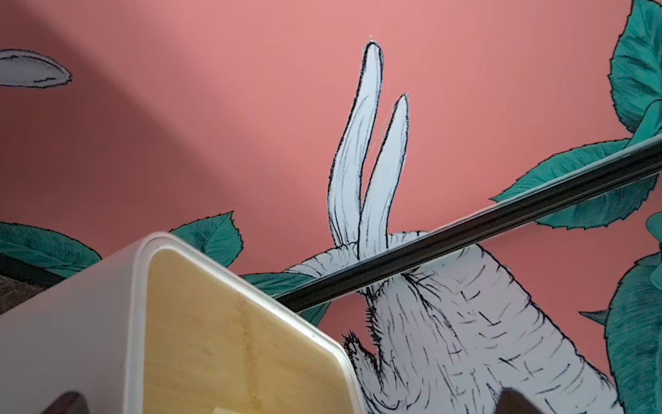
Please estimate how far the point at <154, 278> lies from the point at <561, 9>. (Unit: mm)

524 mm

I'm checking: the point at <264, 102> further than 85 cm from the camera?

no

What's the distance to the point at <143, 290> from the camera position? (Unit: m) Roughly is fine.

0.12 m

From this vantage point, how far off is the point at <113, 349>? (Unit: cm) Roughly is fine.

11 cm

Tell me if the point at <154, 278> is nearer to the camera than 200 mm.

yes

